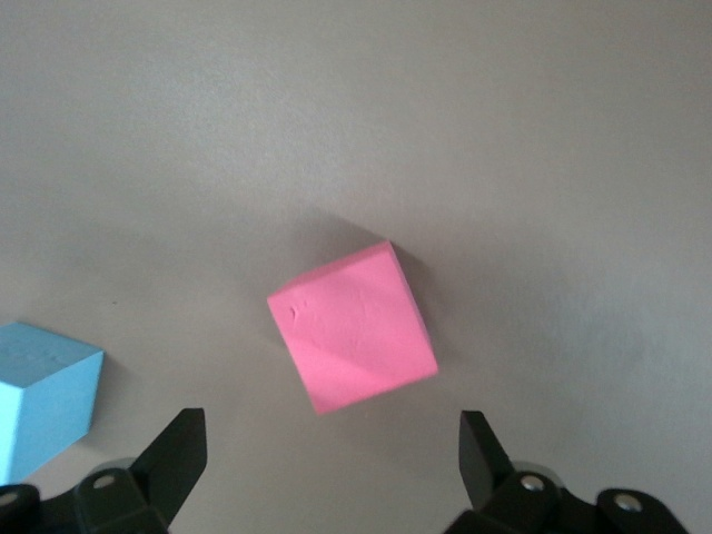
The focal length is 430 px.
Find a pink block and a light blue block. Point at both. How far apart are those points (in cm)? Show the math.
Pink block: at (347, 316), depth ~ 19.3 cm
Light blue block: at (50, 372), depth ~ 22.8 cm
Offset across the image ~ 16.3 cm
Depth offset = 22.8 - 19.3 = 3.5 cm
Straight-line distance = sqrt(offset across the image**2 + depth offset**2) = sqrt(16.3**2 + 3.5**2) = 16.7 cm
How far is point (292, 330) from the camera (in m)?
0.196
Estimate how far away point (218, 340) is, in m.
0.260
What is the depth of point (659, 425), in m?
0.248
